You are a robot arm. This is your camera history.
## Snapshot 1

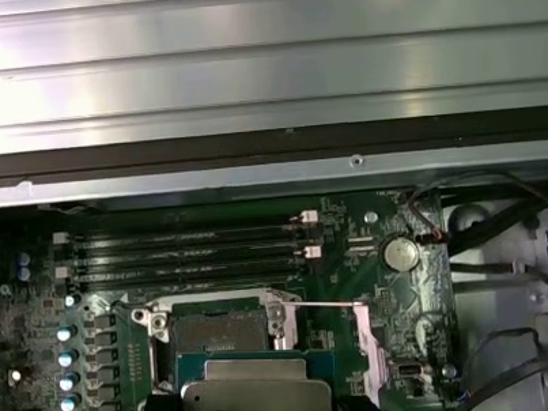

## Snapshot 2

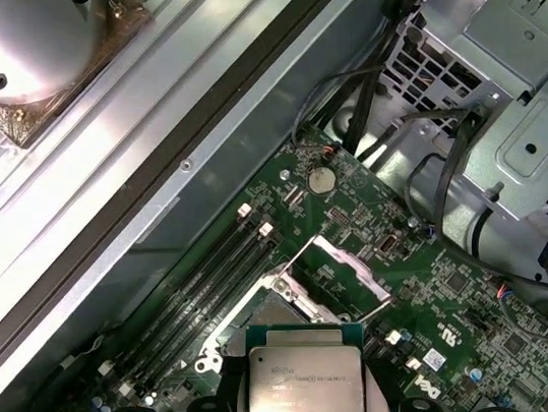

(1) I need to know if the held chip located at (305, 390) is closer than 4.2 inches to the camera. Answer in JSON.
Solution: {"result": false}
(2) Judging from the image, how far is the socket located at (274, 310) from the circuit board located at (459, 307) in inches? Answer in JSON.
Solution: {"result_in": 5.3}
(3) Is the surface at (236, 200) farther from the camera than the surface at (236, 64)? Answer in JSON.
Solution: {"result": true}
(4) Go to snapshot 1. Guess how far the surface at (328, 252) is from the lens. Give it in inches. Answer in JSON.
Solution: {"result_in": 13.2}
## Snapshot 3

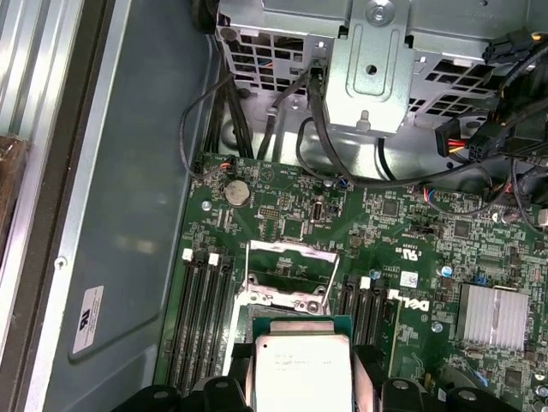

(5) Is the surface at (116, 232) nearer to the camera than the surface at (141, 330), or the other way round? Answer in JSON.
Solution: {"result": "surface at (116, 232)"}
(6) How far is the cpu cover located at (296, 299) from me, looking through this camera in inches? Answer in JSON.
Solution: {"result_in": 10.2}
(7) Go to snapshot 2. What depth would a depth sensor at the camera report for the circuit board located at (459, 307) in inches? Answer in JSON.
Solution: {"result_in": 11.4}
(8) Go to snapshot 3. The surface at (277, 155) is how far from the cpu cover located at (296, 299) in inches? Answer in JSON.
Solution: {"result_in": 4.8}
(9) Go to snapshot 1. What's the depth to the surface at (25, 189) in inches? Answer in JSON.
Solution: {"result_in": 7.0}
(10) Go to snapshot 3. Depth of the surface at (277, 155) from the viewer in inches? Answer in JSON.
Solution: {"result_in": 11.6}
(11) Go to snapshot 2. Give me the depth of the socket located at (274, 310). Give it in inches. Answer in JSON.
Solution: {"result_in": 11.5}
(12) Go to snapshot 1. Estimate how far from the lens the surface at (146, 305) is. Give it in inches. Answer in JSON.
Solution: {"result_in": 12.7}
